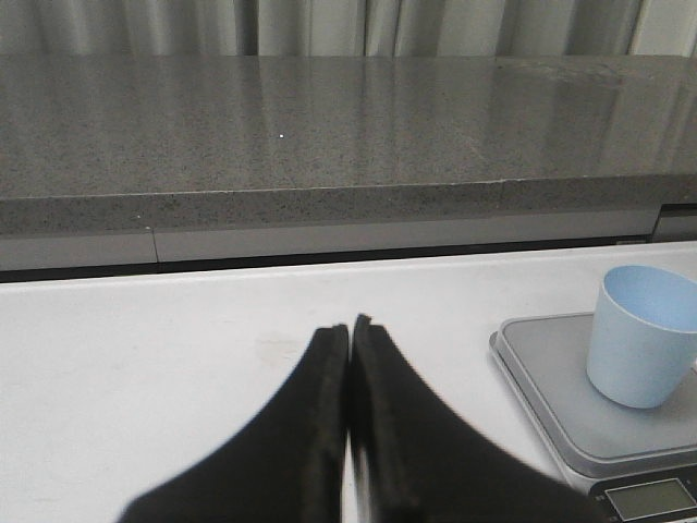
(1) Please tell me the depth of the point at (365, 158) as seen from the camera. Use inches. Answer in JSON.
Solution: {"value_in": 24.5}
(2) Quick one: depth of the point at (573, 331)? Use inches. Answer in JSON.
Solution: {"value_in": 18.1}
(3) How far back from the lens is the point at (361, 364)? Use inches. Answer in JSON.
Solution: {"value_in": 4.0}
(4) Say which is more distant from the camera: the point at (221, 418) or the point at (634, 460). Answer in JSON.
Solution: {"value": "point at (221, 418)"}
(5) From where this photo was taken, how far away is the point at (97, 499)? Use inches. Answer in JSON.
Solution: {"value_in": 14.0}
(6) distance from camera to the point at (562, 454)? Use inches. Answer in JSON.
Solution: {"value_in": 14.6}
